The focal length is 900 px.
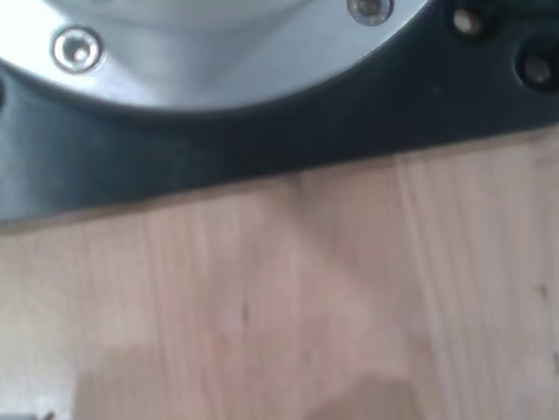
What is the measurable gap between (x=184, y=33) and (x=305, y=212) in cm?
5.3

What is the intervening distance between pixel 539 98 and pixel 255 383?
7.7cm

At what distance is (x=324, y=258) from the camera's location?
6.89 inches

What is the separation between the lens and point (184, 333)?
0.570 feet

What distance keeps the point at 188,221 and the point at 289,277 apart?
2.2 centimetres

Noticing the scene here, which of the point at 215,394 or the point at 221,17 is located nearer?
the point at 221,17

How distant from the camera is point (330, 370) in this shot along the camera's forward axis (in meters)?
0.173

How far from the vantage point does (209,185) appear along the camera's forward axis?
0.167 meters

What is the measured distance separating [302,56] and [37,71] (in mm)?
46

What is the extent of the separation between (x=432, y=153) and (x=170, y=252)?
5.5cm

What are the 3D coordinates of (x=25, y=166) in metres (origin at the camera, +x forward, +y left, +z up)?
(0.169, 0.046, 0.008)

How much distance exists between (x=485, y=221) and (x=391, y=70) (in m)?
0.036

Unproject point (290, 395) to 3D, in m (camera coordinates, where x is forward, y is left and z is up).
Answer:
(0.173, -0.002, -0.035)

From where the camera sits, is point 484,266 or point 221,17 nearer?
point 221,17

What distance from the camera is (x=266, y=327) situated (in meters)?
0.174

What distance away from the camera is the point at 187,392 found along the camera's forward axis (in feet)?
0.568

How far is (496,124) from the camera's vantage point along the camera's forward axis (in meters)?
0.169

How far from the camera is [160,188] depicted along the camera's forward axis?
0.553 feet

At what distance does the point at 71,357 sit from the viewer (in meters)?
0.173

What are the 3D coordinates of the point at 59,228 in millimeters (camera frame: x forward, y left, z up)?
(175, 42, -3)
